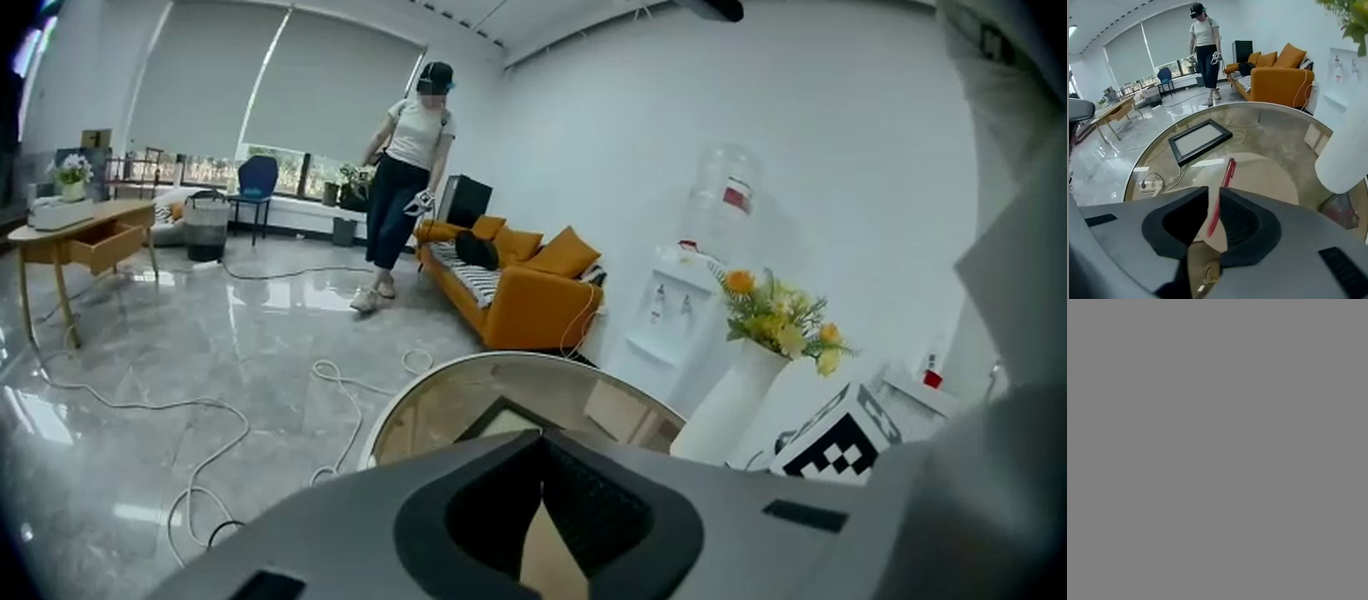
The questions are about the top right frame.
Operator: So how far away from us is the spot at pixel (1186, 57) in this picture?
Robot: About 224 cm.
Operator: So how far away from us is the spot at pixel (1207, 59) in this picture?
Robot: About 118 cm.
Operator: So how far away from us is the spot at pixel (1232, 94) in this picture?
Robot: About 177 cm.
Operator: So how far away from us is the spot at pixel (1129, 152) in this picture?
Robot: About 101 cm.
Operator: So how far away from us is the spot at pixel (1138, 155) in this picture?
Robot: About 95 cm.
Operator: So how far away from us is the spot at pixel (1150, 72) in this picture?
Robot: About 239 cm.
